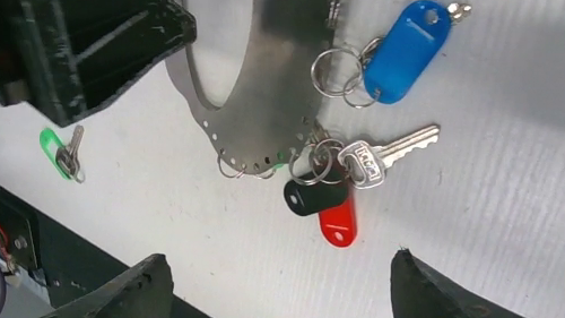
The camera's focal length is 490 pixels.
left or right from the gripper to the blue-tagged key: right
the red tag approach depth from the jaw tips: 7.8 centimetres
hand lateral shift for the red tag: right 3.0 centimetres
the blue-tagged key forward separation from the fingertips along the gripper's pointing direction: 9.8 centimetres
